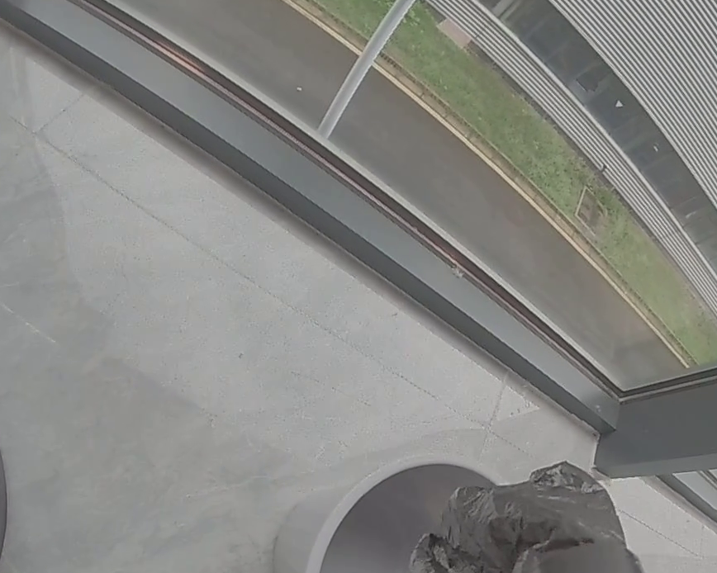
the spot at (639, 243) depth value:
19.1 in
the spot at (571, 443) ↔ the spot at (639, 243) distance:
15.5 in
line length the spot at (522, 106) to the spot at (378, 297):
12.4 in
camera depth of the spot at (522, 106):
17.8 in
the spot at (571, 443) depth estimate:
26.2 in
